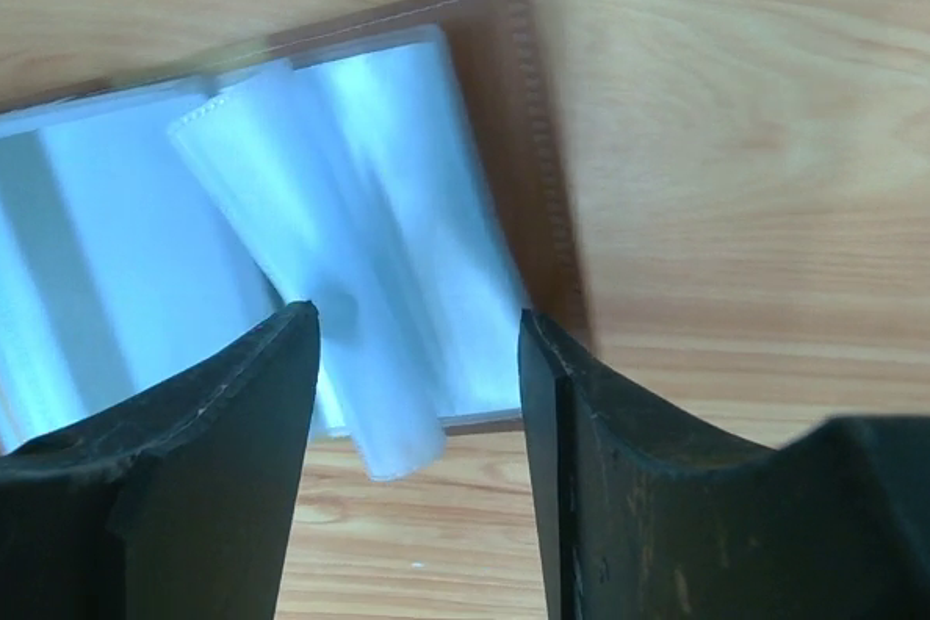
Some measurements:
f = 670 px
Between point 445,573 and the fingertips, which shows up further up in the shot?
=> the fingertips
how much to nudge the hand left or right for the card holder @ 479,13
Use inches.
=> 0.6 inches right
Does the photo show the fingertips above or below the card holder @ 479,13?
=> below
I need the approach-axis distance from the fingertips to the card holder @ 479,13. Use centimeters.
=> 5.4 centimeters
